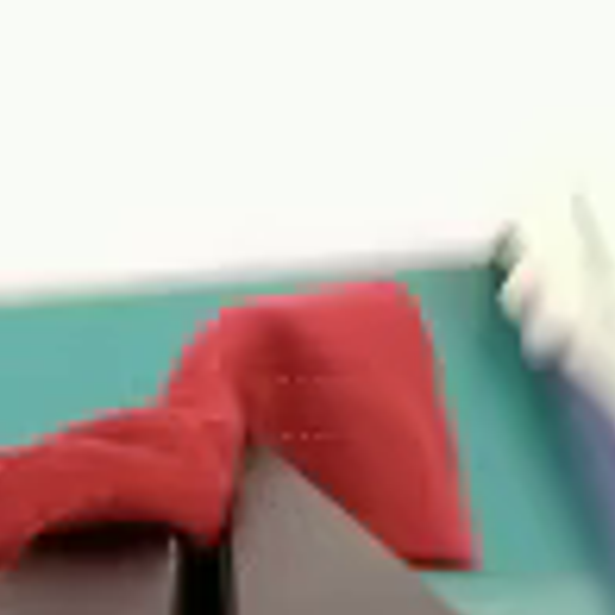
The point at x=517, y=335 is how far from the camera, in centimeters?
The point at x=517, y=335 sits about 105.9 cm away.
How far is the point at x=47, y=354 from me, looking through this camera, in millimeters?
Somewhere near 1029 mm.
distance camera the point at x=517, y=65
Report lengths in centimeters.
The point at x=517, y=65 sits about 101.0 cm away.
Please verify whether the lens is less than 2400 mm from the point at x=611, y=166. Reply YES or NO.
YES
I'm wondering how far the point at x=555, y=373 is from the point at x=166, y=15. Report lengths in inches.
Roughly 14.2 in in a straight line.
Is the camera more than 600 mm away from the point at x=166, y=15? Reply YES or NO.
YES
